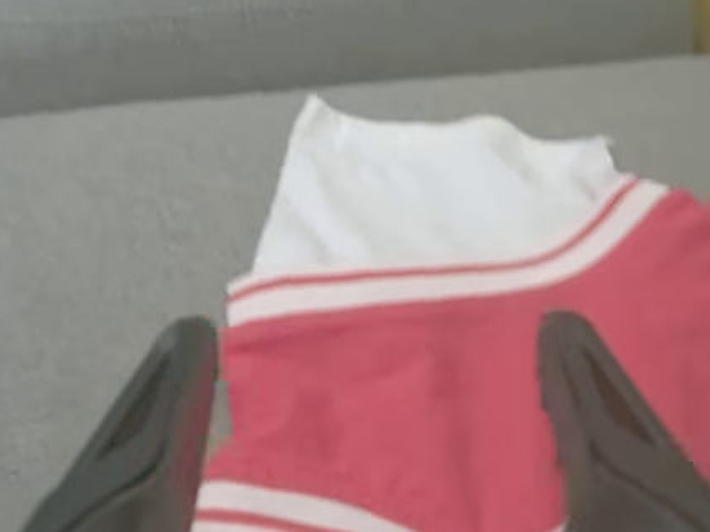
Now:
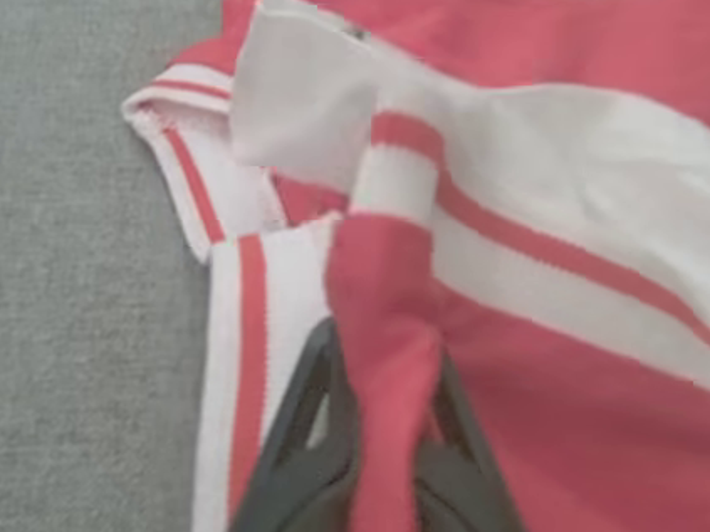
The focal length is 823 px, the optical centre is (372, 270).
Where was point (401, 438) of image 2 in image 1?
out of view
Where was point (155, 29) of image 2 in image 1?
hidden
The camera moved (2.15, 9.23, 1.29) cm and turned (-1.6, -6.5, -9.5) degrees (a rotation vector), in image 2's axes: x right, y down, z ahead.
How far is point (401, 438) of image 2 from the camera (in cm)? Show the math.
Match in image 1: out of view, so can't triangulate
Estimated depth ≈ 8.2 cm
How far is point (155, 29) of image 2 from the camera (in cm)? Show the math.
Match in image 1: hidden, so can't triangulate
Estimated depth ≈ 22.0 cm
